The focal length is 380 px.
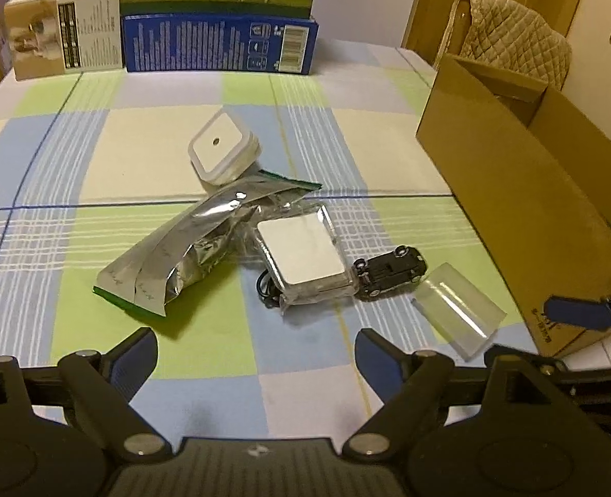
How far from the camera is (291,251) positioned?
10.99 inches

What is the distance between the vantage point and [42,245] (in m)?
0.281

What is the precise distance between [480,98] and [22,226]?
48.0 cm

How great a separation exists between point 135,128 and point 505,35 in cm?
81.5

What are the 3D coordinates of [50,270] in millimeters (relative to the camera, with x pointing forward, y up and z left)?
(268, -19, 210)

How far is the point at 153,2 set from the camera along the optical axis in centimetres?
41.9

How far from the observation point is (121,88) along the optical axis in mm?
459

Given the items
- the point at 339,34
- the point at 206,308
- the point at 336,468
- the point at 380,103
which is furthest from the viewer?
the point at 339,34

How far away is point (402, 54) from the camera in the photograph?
2.400ft

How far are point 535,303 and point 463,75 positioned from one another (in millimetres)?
255

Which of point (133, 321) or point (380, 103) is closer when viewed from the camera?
point (133, 321)

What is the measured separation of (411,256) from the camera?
1.060 feet

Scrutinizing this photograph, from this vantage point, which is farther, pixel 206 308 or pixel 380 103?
pixel 380 103

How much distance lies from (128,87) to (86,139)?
0.131 m

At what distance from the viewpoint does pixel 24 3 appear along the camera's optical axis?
351 millimetres

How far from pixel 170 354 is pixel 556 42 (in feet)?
3.541

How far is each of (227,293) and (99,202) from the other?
0.158 m

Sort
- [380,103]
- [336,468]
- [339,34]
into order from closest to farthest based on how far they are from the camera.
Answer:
[336,468]
[380,103]
[339,34]

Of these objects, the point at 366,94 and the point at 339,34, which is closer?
the point at 366,94

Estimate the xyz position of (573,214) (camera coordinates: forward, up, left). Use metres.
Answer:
(0.263, 0.026, -0.226)

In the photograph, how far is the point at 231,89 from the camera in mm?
496

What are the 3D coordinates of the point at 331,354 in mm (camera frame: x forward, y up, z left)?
(277, -78, -20)

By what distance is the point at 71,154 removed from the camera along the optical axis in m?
0.359
